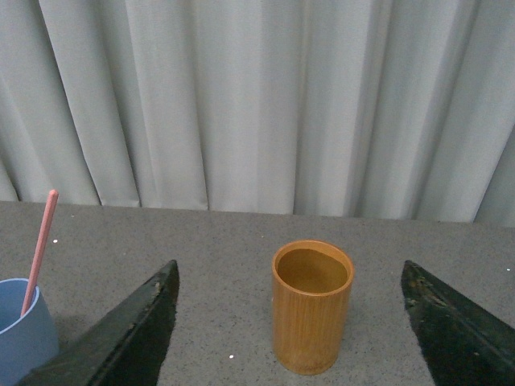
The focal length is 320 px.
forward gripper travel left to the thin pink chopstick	181mm
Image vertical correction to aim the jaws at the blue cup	Down
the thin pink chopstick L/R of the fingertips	Left
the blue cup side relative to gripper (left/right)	Left
